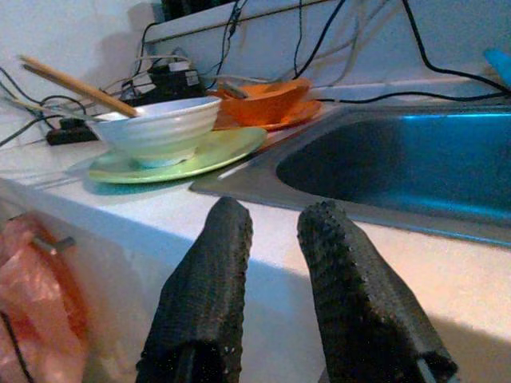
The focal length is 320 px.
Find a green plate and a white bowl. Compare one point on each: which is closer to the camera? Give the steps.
Green plate: pixel (220, 148), depth ≈ 43.2 cm
White bowl: pixel (160, 137), depth ≈ 34.9 cm
Depths: 34.9 < 43.2
Answer: white bowl
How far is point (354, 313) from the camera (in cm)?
6.5
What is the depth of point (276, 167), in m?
0.37
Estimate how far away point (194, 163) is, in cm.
38.2
